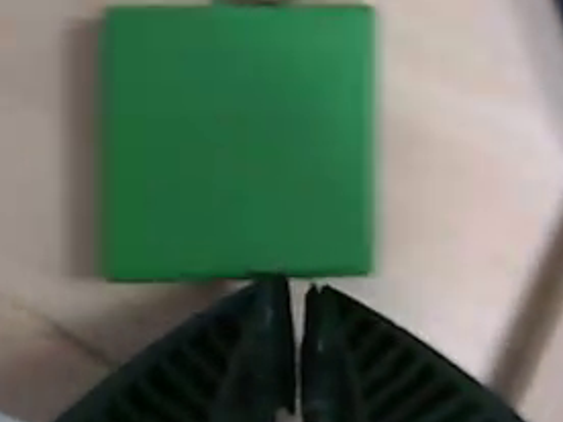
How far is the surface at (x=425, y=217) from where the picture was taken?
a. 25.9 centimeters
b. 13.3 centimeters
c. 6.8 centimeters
b

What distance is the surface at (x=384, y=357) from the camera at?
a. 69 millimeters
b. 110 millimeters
b

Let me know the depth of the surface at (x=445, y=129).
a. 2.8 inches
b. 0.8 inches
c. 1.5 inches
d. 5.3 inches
d

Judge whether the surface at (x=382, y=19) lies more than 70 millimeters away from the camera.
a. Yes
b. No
a

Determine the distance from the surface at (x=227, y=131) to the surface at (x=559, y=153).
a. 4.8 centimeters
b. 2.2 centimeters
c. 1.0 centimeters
a

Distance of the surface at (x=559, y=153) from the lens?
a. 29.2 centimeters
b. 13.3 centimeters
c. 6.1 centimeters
b

